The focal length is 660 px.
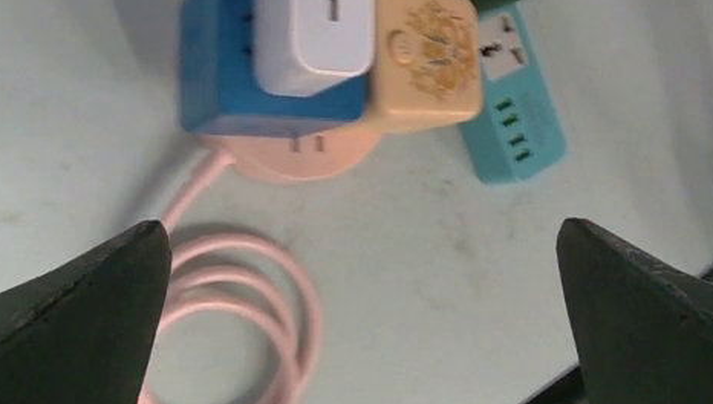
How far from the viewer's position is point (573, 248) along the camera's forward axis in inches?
5.37

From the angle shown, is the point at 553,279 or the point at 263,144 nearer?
the point at 263,144

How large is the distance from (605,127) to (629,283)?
0.376 metres

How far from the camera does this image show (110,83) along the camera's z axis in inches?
11.62

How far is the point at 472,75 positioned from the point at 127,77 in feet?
0.510

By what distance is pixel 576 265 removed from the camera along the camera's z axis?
0.135m

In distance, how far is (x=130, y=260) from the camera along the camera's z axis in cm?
12.7

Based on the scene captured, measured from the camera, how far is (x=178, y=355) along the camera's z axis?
0.307 m

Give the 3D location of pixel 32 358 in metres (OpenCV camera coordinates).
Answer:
(-0.044, 0.021, 0.092)

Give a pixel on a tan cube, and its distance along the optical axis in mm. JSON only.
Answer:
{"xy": [429, 57], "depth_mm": 273}

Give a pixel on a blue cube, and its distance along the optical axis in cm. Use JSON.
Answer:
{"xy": [234, 66], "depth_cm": 23.2}

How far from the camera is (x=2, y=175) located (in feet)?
0.899

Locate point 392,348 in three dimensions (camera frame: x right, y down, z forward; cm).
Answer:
(2.0, 7.9, 36.5)

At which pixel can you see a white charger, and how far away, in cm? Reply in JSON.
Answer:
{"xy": [314, 17], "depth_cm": 20.0}

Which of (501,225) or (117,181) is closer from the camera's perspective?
(117,181)

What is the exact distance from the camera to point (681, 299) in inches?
3.72

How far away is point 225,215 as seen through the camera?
0.320m

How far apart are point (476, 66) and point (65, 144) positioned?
183 mm

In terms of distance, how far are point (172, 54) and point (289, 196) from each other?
9.0 cm
